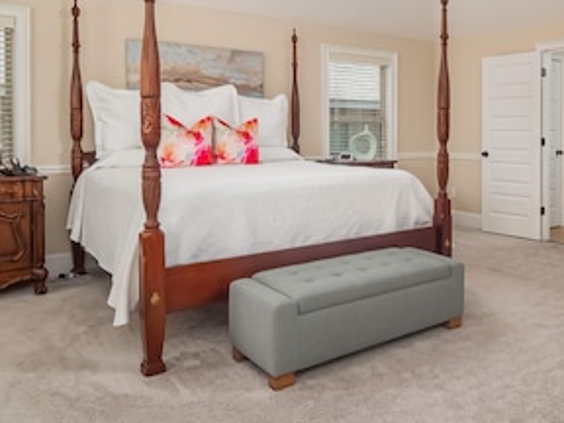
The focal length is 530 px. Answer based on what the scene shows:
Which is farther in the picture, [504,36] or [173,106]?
[504,36]

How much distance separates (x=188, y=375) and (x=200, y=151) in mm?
1933

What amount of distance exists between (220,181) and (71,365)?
1.16 meters

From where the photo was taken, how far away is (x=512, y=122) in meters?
5.42

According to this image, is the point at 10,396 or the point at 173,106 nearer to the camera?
the point at 10,396

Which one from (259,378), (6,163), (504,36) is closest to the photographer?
(259,378)

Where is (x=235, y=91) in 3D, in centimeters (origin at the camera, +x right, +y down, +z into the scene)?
(-40, -114, 499)

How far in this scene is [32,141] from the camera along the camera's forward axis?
15.2ft

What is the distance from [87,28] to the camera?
4631 mm

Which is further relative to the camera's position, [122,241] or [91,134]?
[91,134]

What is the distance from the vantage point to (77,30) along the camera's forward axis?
4.48 metres

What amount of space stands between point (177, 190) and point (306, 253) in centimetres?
82

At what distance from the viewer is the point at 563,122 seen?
585 centimetres

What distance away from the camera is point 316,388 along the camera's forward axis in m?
2.64

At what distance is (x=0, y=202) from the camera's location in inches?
162

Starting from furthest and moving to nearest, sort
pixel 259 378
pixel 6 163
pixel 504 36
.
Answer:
pixel 504 36
pixel 6 163
pixel 259 378

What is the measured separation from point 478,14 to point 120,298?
15.5ft

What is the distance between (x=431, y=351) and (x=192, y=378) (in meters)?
1.21

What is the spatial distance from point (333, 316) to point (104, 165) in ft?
7.83

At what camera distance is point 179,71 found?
4.96 meters

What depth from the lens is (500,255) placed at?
485 cm

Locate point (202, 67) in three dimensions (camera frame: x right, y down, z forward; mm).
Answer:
(-708, -1370, 5047)

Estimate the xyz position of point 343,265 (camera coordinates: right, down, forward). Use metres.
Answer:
(0.37, 0.28, 3.04)
